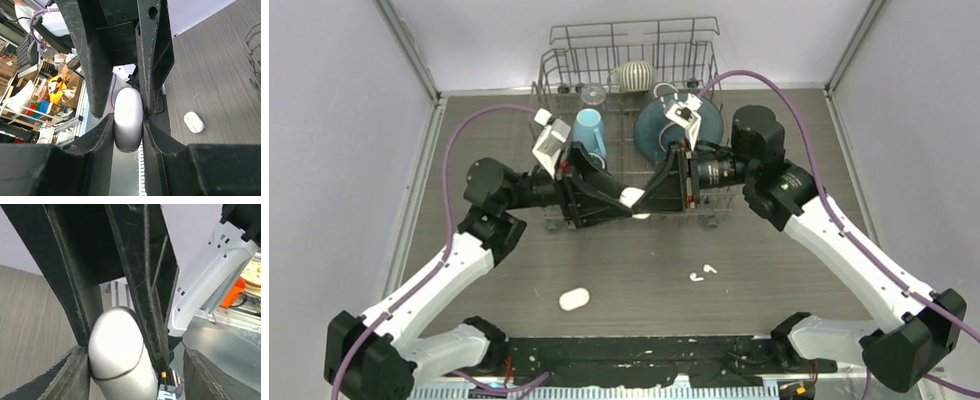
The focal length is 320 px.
* **d(the white charging case at column 121, row 361, the surface at column 222, row 388) (m):** 0.051
* **distance camera to the white charging case at column 121, row 361 (m):** 0.132
* **viewer distance to the surface at column 71, row 284 (m):** 0.155
